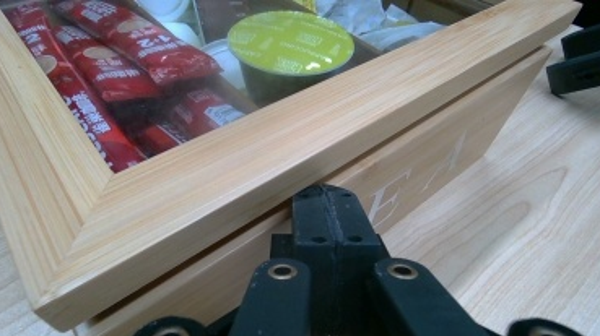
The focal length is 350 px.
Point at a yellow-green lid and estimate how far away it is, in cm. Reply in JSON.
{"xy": [286, 43], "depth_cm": 14.4}
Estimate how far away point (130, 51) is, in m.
0.142
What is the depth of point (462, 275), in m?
0.175
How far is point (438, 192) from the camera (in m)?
0.209
